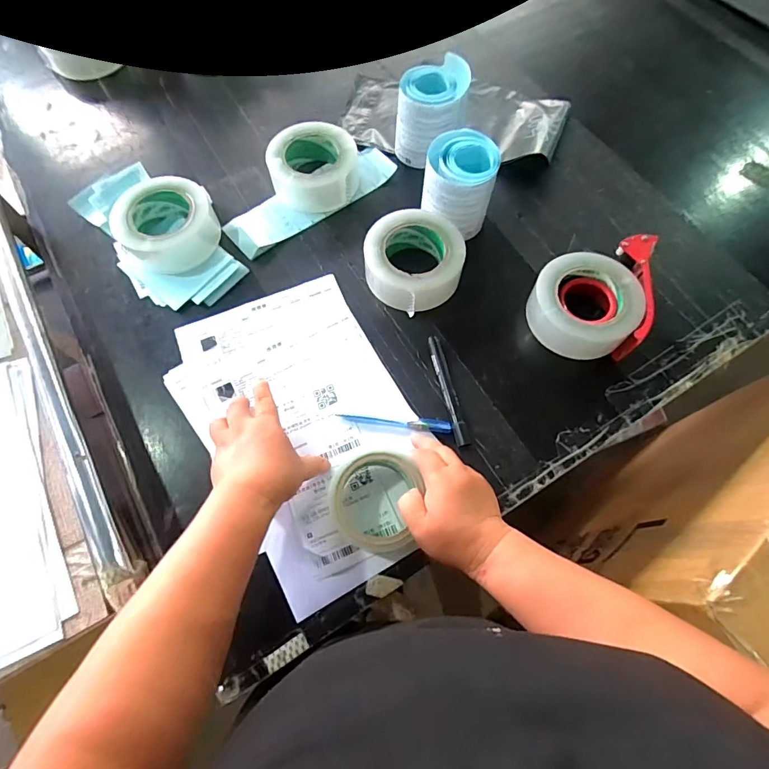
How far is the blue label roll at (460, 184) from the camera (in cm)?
57.3
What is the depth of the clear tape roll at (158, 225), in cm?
57.4
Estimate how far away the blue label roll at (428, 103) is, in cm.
63.0
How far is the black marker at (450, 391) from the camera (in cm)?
51.5
